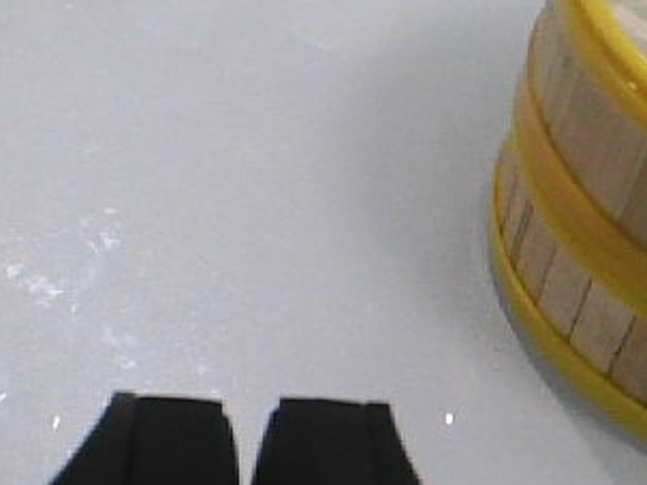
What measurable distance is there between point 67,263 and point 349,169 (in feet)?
0.412

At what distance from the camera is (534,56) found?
36.9 centimetres

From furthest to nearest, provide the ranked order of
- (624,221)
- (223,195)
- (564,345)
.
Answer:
(223,195) → (564,345) → (624,221)

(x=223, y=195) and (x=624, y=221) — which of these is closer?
(x=624, y=221)

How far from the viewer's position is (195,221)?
0.423 m

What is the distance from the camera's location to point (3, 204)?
0.422m

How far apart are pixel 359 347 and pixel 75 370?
10.4 centimetres

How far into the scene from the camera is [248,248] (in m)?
0.414

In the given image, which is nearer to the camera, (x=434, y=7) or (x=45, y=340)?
(x=45, y=340)

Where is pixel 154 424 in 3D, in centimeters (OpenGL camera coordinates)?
(-1.7, -1.8, -10.4)

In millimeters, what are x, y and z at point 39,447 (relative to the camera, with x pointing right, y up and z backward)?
(-96, -70, -351)

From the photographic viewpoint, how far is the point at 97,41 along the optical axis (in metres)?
0.495

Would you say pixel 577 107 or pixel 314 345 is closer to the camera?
pixel 577 107

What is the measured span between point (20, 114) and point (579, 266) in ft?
0.828

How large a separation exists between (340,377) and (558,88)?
12.5cm

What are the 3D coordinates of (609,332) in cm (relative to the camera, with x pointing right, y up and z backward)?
(9.3, -2.9, -35.1)

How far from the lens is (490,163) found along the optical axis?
0.455 meters

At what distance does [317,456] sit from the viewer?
102 millimetres

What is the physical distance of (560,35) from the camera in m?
0.337

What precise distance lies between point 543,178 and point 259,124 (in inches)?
5.91

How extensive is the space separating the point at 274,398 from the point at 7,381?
95 mm

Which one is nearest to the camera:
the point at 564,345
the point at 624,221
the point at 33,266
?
the point at 624,221

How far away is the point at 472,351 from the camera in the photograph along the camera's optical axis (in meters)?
0.388
